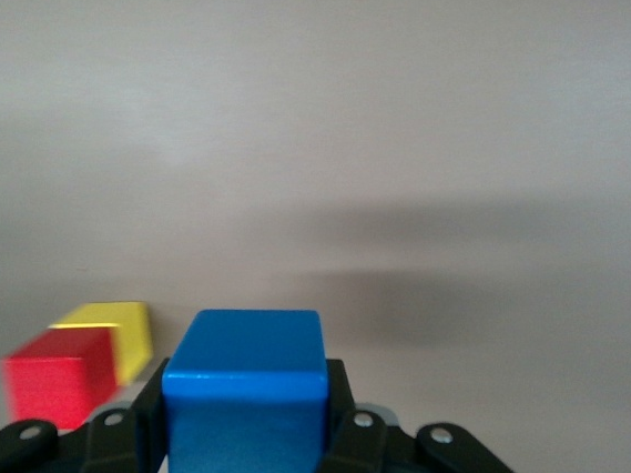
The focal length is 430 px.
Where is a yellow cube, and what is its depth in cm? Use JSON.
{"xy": [126, 319], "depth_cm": 32.7}
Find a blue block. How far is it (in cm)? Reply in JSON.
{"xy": [244, 378], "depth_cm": 12.5}
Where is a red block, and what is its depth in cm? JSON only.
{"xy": [60, 375], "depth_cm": 26.1}
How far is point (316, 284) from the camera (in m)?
0.334
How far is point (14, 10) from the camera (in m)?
0.318
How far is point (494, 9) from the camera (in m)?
0.293
